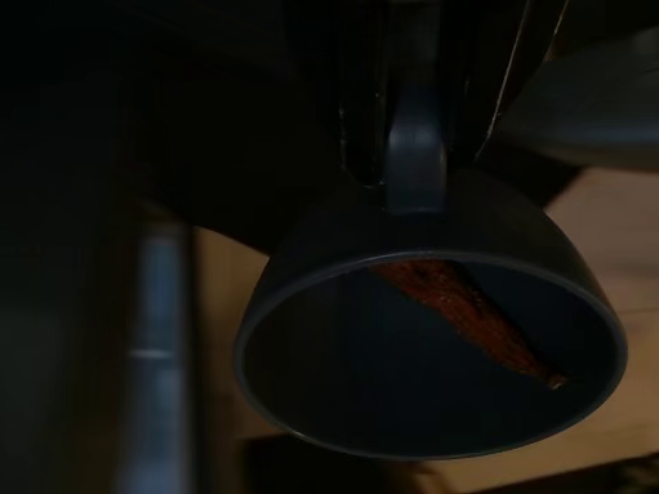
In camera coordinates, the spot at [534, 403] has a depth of 14 cm.
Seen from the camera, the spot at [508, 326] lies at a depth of 13 cm.
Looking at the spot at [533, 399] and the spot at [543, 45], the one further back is the spot at [533, 399].
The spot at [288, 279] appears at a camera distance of 9 cm.
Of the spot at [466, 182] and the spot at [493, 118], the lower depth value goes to the spot at [493, 118].
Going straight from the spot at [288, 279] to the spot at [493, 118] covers 4 cm.
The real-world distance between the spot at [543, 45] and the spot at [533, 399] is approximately 10 cm.
